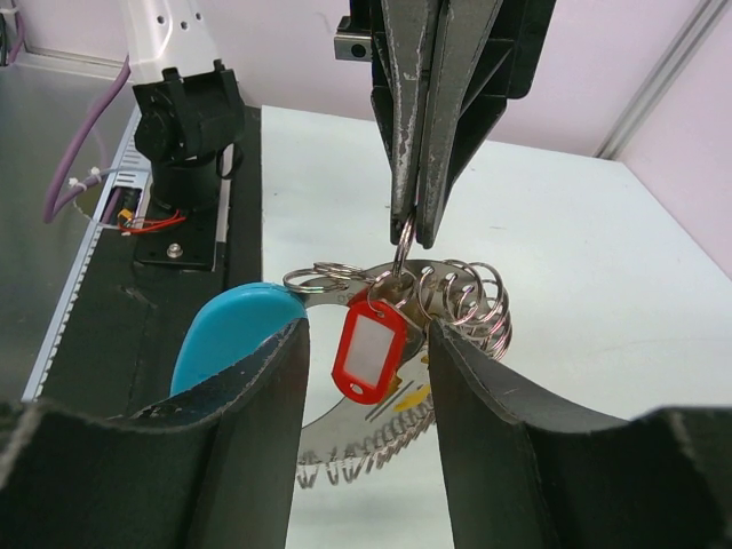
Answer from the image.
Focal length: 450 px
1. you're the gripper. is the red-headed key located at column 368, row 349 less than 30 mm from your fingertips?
Yes
